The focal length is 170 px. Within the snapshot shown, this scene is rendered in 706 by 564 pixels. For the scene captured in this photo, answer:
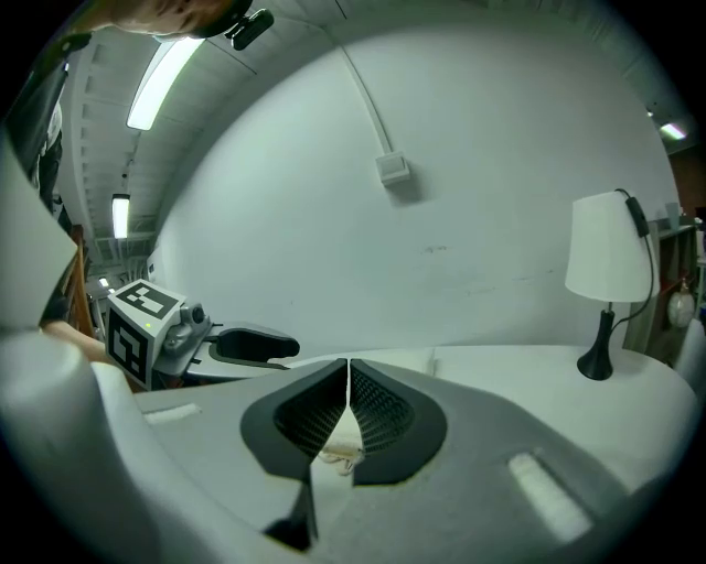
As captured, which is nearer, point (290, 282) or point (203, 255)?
point (290, 282)

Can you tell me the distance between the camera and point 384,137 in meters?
0.436

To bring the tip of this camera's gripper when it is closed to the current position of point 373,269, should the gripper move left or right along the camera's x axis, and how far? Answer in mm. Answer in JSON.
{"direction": "right", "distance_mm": 75}

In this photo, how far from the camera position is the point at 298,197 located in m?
0.587

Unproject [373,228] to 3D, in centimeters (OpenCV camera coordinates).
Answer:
(6.7, -15.7, 50.8)

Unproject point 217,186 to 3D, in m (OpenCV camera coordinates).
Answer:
(-0.837, -0.572, 0.790)

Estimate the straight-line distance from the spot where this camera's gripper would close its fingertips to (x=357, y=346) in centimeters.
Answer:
52.8

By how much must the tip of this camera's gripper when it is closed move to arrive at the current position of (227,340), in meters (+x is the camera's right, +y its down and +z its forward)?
(-0.136, 0.019, 0.052)

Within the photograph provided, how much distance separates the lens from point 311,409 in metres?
0.068

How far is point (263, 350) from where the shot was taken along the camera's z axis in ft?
0.610

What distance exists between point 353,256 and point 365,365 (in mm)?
466

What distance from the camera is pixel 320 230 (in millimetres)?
575

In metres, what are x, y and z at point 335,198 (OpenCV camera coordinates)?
(-0.055, -0.273, 0.535)

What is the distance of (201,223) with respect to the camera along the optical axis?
0.918 metres

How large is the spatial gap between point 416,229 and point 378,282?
0.200 m

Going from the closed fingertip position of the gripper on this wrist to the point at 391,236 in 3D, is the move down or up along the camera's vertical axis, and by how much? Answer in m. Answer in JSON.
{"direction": "up", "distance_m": 0.182}

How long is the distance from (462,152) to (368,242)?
1.338ft

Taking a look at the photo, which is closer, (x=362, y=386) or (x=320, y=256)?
(x=362, y=386)

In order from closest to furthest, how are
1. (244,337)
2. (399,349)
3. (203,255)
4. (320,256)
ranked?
(244,337)
(399,349)
(320,256)
(203,255)

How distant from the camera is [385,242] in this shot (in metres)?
0.501

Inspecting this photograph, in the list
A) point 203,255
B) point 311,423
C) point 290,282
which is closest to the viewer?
point 311,423

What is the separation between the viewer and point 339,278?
0.577m

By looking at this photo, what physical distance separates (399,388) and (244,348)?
0.643ft

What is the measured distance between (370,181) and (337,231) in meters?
0.199

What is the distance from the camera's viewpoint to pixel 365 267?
536 mm

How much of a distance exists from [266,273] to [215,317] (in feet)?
2.440
